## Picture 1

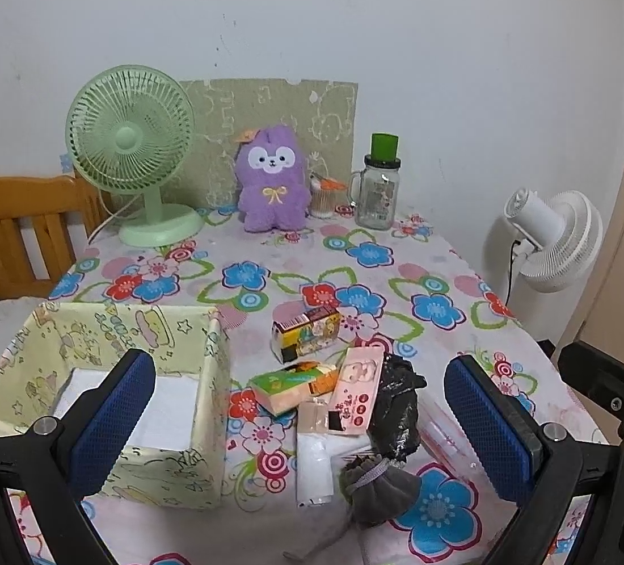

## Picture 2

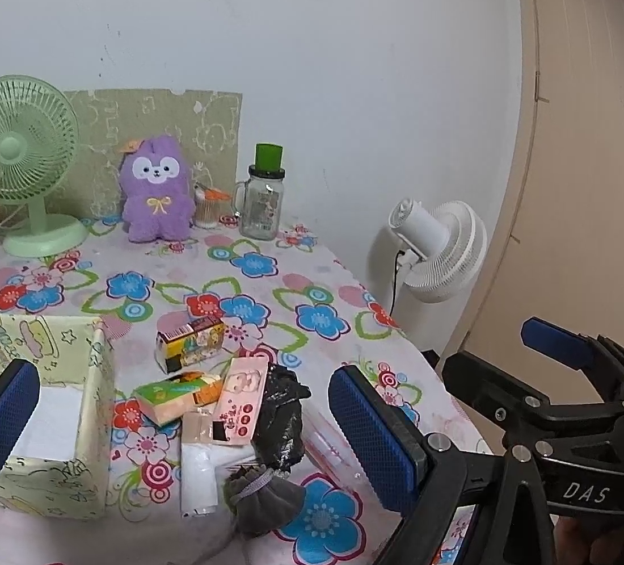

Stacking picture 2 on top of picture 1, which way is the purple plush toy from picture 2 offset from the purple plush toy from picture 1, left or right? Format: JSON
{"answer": "left"}
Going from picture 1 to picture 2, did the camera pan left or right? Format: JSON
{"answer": "right"}
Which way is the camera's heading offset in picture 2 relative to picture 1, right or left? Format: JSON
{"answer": "right"}
